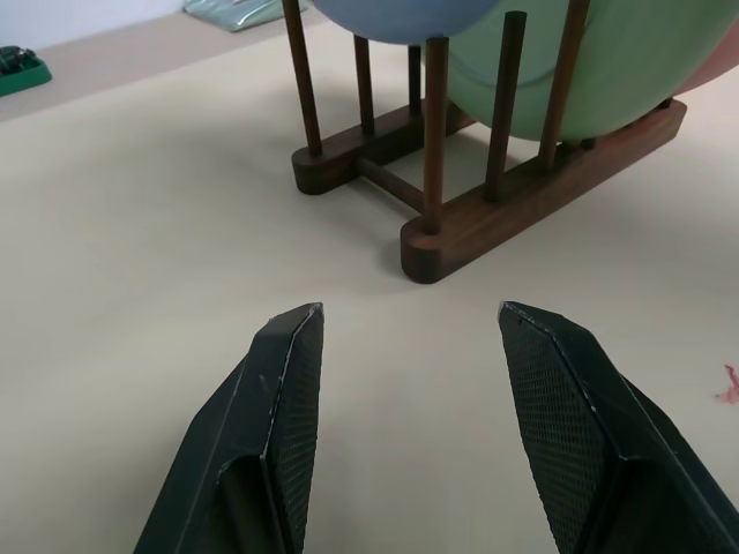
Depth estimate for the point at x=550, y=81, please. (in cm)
20.2 centimeters
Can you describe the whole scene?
Two black gripper fingers reach over a pale tabletop toward a dark wooden rack with upright pegs. The rack holds blue, green and pink dishes. A green object and a shiny, crinkled plastic-looking item sit toward the upper left.
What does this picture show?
It shows an open black gripper in front of a dark wooden rack holding colourful dishes on a light surface.
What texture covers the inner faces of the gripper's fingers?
A fine grid of small bumps
